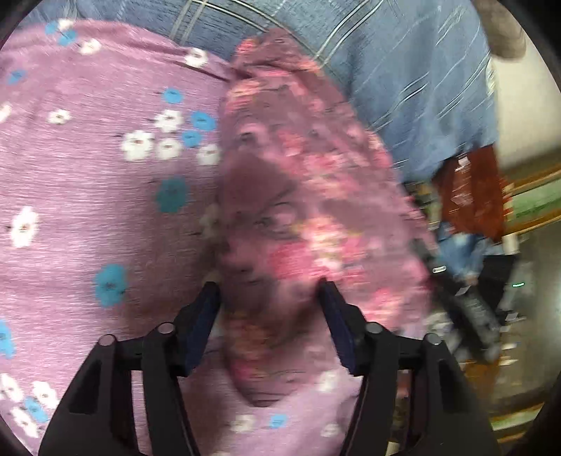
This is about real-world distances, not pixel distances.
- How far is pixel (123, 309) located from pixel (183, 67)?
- About 212 millimetres.
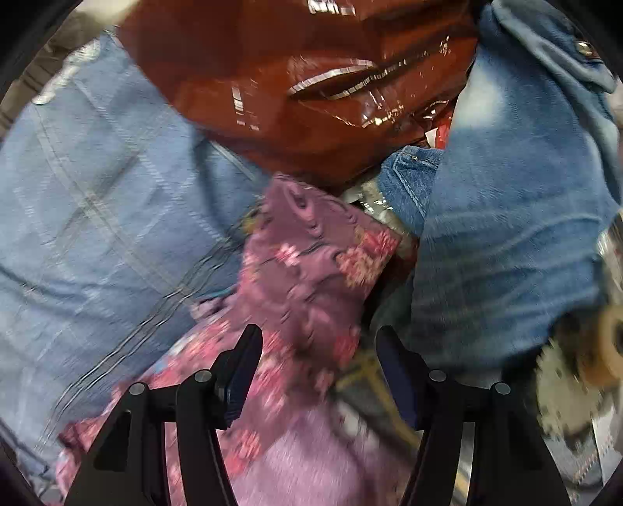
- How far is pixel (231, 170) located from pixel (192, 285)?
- About 130 millimetres.
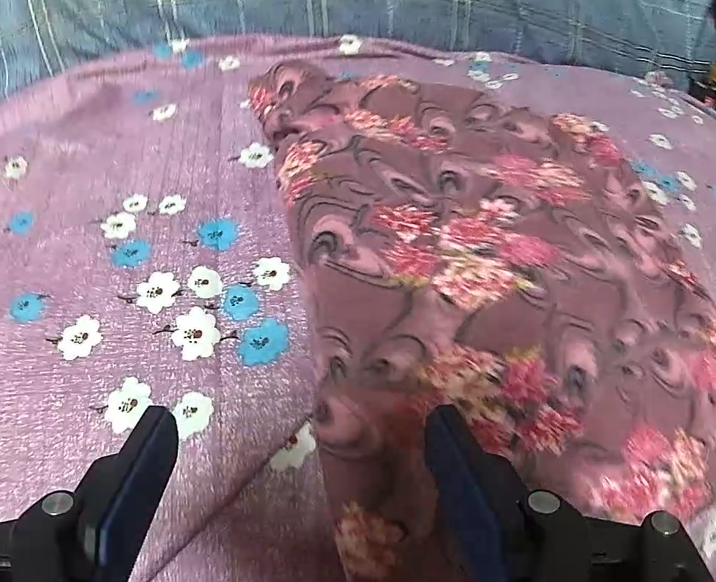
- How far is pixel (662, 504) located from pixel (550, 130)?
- About 234 millimetres.
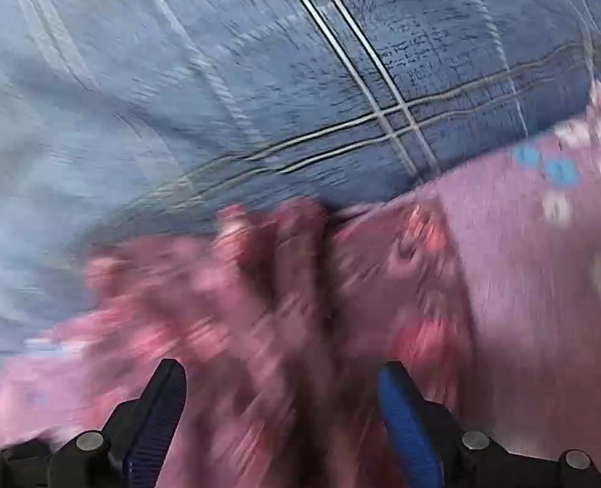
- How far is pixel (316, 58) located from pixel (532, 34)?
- About 127 millimetres.
